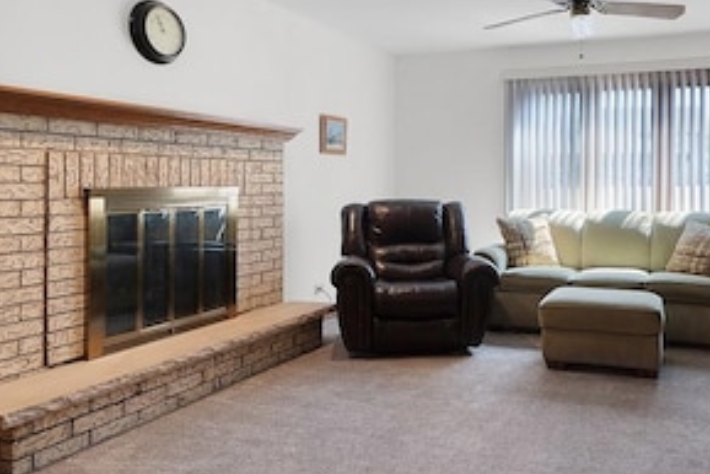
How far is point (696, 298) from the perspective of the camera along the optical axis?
14.2 ft

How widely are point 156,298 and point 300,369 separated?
922mm

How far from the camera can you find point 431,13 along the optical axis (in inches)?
193

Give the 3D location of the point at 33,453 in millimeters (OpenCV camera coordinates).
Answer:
(-1201, 815, 2892)

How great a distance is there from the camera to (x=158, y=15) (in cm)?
396

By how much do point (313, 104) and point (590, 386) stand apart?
10.3 ft

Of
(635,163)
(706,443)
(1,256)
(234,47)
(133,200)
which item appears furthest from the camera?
(635,163)

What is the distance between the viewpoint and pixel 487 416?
322 cm

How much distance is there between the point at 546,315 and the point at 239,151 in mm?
2270

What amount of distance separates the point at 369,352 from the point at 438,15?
8.44 feet

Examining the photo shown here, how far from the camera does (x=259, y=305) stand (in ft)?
15.7

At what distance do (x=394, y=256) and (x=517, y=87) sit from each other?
7.57ft

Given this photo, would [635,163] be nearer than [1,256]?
No

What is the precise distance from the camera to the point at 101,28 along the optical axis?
3716mm

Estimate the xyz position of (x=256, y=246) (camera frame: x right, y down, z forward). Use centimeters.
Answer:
(-63, 5, 475)

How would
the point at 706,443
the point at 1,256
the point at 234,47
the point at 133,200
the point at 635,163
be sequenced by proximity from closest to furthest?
1. the point at 706,443
2. the point at 1,256
3. the point at 133,200
4. the point at 234,47
5. the point at 635,163

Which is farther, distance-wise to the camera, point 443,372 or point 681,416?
point 443,372

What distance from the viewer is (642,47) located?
5.37 metres

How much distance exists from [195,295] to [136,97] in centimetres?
122

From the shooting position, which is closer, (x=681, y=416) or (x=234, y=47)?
(x=681, y=416)

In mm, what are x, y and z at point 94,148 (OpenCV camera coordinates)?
(-1283, -468, 3614)

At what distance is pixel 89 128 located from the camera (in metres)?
3.59

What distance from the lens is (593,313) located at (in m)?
3.75
